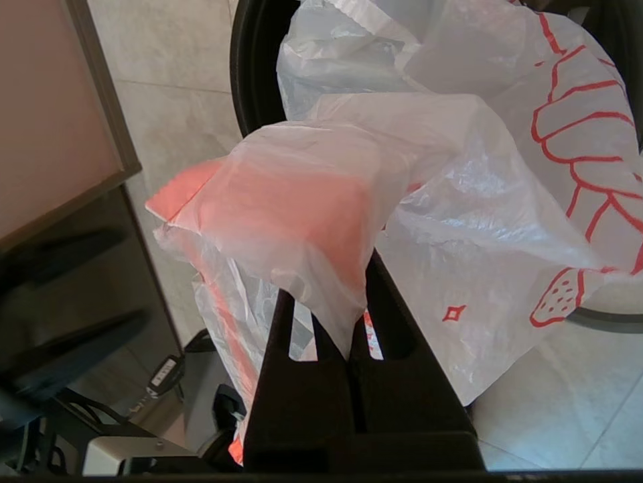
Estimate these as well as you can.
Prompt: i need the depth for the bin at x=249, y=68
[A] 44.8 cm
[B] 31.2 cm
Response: B

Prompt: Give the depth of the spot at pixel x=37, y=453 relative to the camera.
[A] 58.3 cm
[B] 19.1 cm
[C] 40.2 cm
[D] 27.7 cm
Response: A

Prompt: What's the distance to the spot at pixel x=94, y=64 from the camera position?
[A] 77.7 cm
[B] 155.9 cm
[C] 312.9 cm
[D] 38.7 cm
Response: A

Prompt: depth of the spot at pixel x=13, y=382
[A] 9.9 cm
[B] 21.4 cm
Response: B

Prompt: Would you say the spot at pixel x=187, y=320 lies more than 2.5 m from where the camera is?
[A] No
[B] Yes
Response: A

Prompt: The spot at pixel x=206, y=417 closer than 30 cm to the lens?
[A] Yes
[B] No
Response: B

